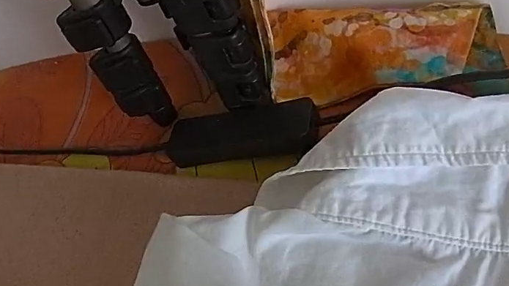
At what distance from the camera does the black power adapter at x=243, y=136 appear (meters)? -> Looks like 0.191 m.
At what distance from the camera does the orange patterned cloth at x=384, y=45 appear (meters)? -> Looks like 0.168 m.
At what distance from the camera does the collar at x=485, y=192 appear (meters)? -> Looks like 0.126 m.
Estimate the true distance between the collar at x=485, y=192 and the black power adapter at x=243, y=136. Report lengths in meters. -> 0.102 m or so.
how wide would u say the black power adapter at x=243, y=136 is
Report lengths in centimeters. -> Around 2.3 cm, I'd say.
